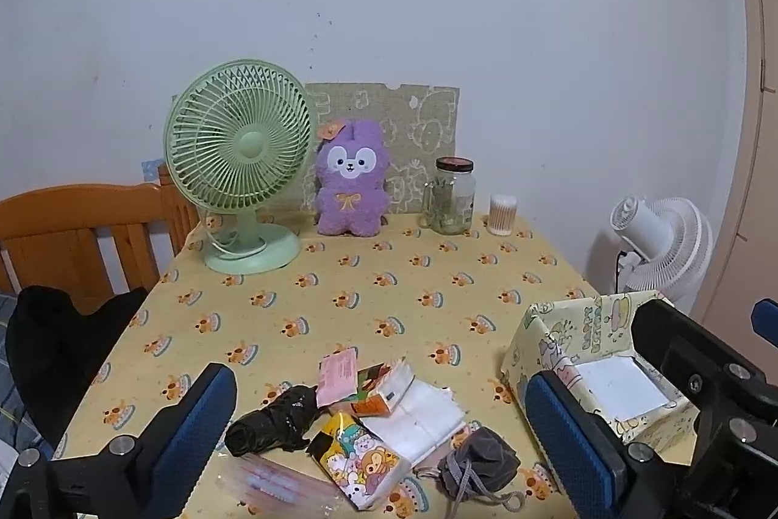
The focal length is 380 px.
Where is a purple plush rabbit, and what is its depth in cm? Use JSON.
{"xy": [351, 180], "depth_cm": 67.1}
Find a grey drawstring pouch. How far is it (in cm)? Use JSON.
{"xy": [476, 460], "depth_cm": 24.4}
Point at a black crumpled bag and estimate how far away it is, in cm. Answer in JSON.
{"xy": [272, 422], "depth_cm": 27.8}
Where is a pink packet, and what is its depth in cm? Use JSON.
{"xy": [336, 374], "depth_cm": 36.0}
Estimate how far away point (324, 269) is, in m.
0.593
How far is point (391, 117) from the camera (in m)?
0.724
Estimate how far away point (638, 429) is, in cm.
19.5
